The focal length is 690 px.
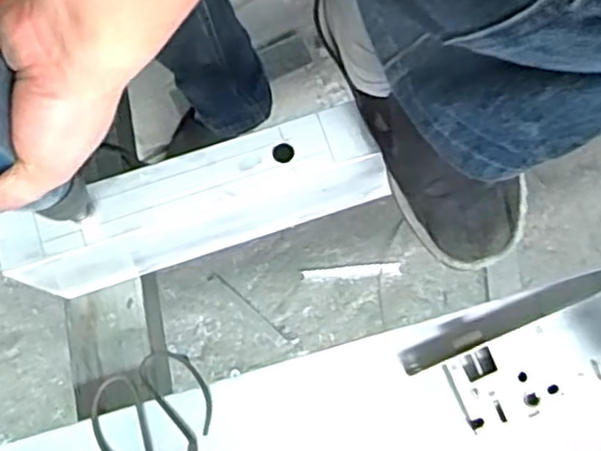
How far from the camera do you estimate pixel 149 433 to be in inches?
23.96

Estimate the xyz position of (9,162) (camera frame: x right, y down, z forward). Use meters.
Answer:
(-0.154, -0.033, 0.369)

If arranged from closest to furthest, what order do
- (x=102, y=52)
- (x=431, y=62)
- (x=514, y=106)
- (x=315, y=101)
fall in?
(x=102, y=52)
(x=514, y=106)
(x=431, y=62)
(x=315, y=101)

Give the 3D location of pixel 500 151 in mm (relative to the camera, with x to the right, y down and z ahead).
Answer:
(118, -43, 407)

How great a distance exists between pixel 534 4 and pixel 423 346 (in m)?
0.43

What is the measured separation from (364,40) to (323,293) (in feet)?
2.27

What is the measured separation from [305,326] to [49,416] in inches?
16.38

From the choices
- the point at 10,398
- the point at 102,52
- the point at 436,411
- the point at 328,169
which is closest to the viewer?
the point at 102,52

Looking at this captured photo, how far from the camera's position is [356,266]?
1.12 m

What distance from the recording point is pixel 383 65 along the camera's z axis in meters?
0.45

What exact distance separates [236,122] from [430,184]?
54.5cm

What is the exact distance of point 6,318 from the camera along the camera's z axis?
1.12 m

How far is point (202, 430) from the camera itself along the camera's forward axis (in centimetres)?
61.1

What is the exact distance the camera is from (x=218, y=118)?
100.9cm

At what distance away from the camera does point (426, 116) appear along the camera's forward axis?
422 millimetres

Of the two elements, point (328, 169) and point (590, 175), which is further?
point (590, 175)

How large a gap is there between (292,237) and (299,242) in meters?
0.01

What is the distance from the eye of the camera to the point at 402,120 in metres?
0.50

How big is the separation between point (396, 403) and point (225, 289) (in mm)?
531

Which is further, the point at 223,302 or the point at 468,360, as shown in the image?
the point at 223,302

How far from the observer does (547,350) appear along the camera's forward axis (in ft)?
1.97

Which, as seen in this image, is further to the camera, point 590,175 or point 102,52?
point 590,175

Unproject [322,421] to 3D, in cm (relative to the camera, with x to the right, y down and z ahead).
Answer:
(2.0, 17.9, 63.5)
